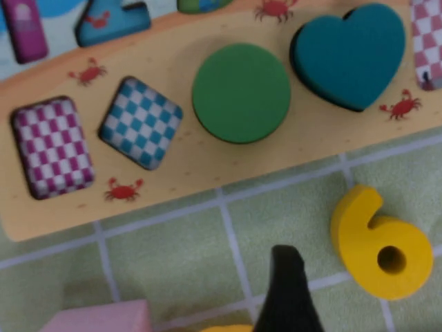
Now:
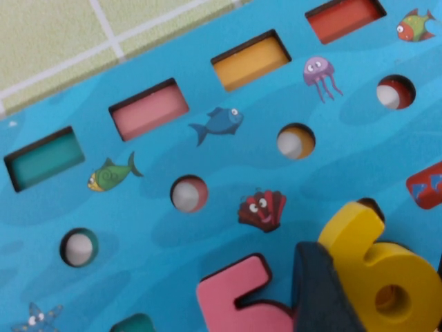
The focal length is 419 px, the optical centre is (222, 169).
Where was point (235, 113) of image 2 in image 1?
out of view
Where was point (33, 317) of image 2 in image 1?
out of view
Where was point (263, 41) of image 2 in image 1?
out of view
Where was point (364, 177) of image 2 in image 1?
out of view
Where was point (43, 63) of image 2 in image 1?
out of view
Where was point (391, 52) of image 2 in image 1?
out of view
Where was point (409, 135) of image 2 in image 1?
out of view
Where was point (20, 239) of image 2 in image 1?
out of view
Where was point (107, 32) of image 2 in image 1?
out of view
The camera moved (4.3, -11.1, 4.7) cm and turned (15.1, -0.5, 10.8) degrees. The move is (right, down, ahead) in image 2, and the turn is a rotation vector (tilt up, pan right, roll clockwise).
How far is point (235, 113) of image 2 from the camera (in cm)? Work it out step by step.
Match in image 1: out of view, so can't triangulate
Depth by eye ≈ 14.8 cm
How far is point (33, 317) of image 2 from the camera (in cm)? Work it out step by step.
Match in image 1: out of view, so can't triangulate
Depth by eye ≈ 13.7 cm
